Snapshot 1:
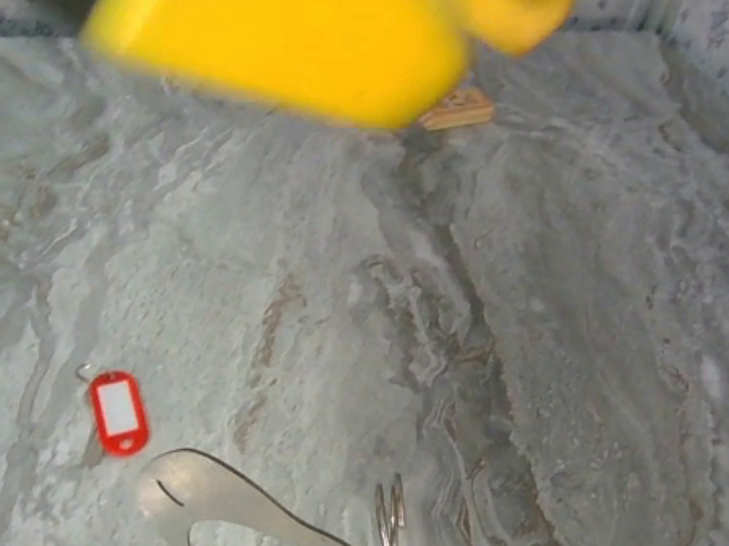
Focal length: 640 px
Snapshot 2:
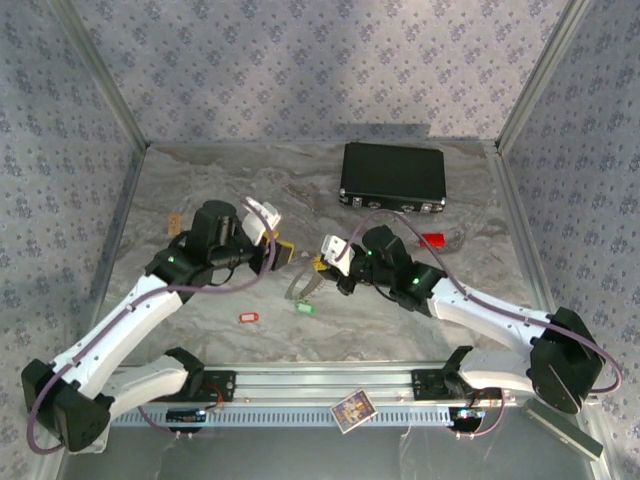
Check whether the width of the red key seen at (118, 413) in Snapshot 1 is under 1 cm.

No

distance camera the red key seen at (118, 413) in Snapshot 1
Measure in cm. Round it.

31 cm

